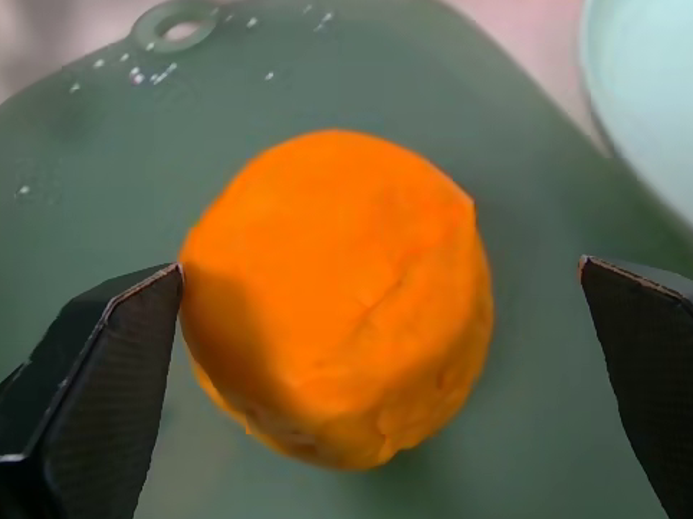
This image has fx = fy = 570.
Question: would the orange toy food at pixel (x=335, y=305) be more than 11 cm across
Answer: No

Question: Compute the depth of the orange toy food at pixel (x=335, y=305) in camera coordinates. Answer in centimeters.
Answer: 9.9

